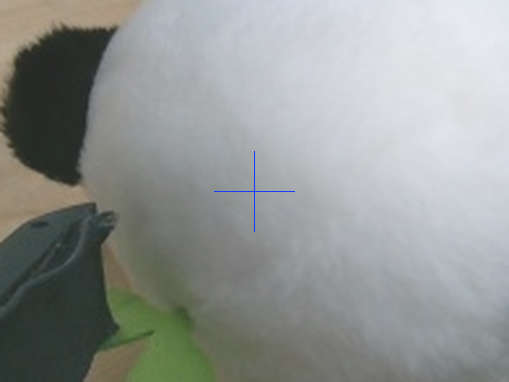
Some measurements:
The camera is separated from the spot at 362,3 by 10.8 cm.
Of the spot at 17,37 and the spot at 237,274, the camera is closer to the spot at 237,274.
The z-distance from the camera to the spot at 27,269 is 7.4 cm.
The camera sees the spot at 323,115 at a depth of 10.2 cm.
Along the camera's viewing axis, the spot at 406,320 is 9.4 cm out.
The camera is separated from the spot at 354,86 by 10.3 cm.
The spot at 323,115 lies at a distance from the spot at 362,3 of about 2.4 cm.
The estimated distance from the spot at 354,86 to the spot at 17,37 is 15.3 cm.
